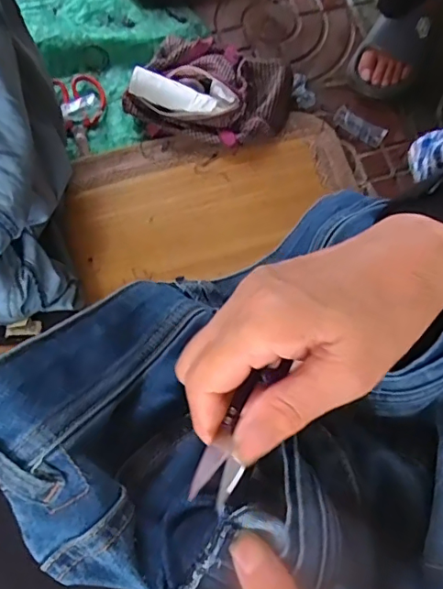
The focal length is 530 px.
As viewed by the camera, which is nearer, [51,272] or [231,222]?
[51,272]

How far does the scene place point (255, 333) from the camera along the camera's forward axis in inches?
8.43

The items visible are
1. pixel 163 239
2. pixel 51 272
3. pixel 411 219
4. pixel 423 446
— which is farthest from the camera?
pixel 163 239

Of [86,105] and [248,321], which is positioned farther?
[86,105]

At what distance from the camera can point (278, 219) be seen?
32.90 inches

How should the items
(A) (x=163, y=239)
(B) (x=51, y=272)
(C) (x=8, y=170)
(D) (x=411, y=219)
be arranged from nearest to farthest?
(D) (x=411, y=219) < (C) (x=8, y=170) < (B) (x=51, y=272) < (A) (x=163, y=239)

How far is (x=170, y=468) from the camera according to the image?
25.9cm

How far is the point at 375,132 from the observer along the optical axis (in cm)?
87.8

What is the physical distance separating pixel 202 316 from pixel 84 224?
1.848 feet

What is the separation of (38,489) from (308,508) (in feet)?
0.362

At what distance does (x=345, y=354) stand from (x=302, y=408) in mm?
28

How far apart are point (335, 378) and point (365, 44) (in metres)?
0.796

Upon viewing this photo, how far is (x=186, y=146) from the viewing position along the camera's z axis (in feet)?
2.767

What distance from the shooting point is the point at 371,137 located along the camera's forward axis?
880mm

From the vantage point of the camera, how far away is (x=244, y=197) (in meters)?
0.845

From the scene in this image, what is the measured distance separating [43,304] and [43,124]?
0.791ft

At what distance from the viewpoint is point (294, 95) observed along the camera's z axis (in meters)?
0.893

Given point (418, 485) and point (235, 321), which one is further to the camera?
point (418, 485)

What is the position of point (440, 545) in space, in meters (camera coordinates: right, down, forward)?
(0.099, 0.113, 0.235)

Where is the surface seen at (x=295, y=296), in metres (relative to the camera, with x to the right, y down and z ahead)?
(0.030, 0.001, 0.214)

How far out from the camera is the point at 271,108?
852mm

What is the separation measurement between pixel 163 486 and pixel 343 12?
36.15 inches

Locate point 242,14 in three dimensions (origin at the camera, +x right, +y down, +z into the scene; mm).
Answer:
(36, -488, 947)
